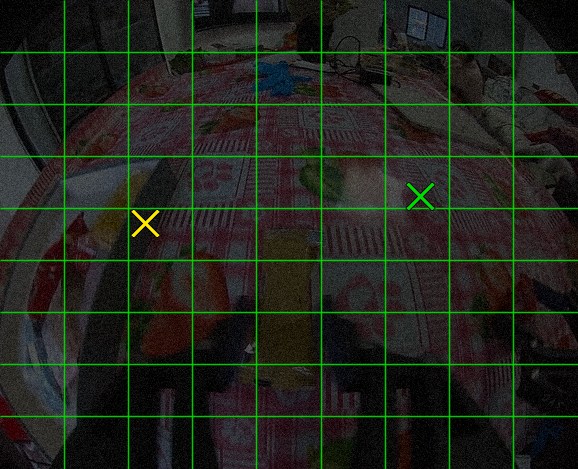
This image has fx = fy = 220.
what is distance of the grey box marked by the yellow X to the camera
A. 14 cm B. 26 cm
A
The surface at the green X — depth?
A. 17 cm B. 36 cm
A
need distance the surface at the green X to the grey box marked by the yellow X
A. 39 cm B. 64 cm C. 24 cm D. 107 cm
C
